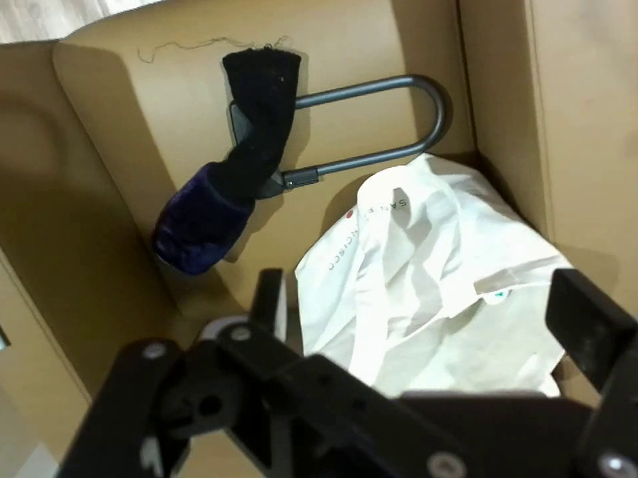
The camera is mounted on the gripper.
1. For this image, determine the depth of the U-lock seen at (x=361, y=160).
Depth: 69.2 centimeters.
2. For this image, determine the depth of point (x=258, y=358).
Depth: 10.6 centimeters.
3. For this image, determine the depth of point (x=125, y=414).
Depth: 8.9 centimeters.
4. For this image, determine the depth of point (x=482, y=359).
Depth: 58.8 centimeters.
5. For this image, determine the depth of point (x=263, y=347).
Depth: 11.1 centimeters.
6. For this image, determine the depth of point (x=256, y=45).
Depth: 63.8 centimeters.
